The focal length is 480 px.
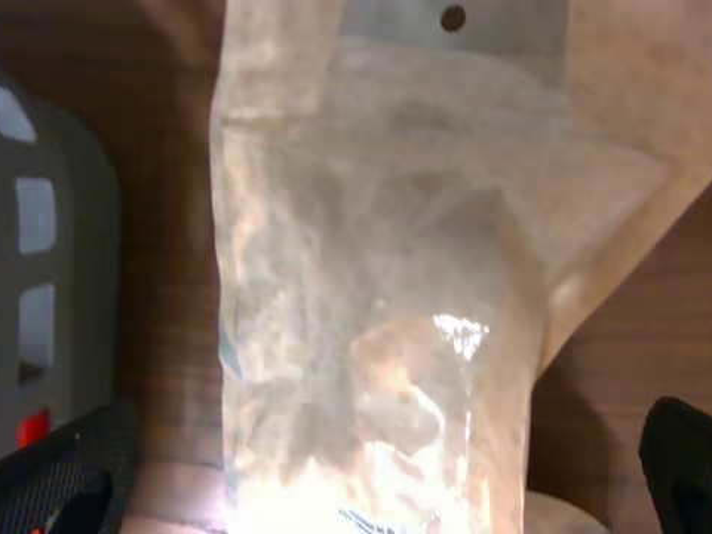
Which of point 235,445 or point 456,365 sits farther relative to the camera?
point 235,445

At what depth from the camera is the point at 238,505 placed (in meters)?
0.183

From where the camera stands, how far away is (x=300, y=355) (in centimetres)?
15.7

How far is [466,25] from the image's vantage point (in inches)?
5.75

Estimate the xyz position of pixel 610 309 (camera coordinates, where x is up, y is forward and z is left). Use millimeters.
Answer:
(-14, 157, -87)

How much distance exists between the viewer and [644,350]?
15.7 cm

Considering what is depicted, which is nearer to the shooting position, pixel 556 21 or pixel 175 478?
pixel 556 21

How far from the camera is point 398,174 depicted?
141 mm

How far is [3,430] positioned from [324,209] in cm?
10.4

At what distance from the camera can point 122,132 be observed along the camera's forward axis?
7.20 inches

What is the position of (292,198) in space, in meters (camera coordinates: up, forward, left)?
(0.021, 0.151, 0.019)

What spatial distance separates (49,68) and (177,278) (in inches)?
3.54

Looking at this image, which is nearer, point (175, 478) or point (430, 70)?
point (430, 70)

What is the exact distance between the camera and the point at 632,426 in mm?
161

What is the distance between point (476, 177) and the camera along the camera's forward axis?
0.444 feet

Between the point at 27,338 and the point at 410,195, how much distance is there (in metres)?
0.113

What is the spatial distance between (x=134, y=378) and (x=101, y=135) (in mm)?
94
